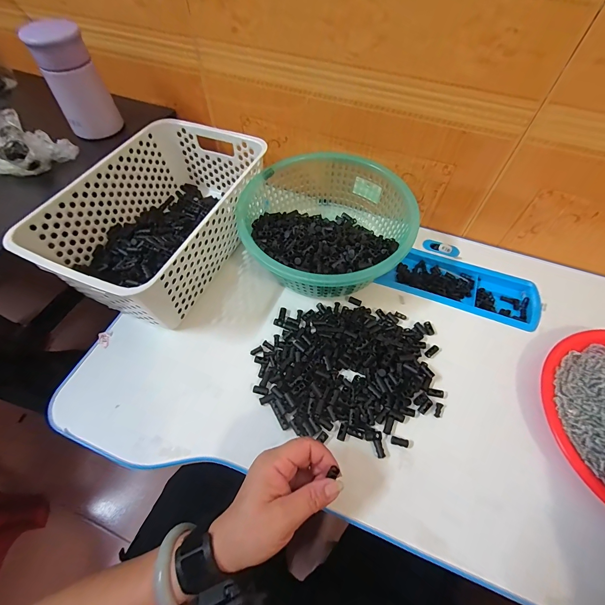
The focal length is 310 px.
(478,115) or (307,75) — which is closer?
(478,115)

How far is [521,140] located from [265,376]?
0.429 metres

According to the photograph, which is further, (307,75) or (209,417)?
(307,75)

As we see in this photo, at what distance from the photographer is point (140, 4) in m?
0.448

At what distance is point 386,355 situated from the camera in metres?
0.377

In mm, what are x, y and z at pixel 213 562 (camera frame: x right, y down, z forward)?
(-73, 213, 257)

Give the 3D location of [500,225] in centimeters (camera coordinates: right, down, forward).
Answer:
(30.5, -11.8, 47.8)

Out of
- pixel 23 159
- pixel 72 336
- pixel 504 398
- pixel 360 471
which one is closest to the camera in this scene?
pixel 360 471

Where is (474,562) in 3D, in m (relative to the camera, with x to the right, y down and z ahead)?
(0.162, 0.245, 0.293)

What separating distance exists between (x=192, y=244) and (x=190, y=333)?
0.393 ft

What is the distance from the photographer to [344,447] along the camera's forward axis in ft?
1.128

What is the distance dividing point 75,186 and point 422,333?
500mm

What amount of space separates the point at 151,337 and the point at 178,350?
4.1cm

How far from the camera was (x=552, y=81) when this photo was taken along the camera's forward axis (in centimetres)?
33.4

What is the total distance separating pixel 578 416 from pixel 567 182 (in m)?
0.288

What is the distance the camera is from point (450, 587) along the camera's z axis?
0.405 metres

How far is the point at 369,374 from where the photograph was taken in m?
0.378

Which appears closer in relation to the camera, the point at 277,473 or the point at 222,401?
the point at 277,473

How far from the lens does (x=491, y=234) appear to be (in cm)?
49.5

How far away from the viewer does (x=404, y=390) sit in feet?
1.189

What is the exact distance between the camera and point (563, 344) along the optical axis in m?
0.391

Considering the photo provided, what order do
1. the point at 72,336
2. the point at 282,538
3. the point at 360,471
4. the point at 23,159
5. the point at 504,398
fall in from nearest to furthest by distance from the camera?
the point at 282,538 → the point at 360,471 → the point at 504,398 → the point at 23,159 → the point at 72,336

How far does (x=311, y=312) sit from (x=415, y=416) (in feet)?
0.597
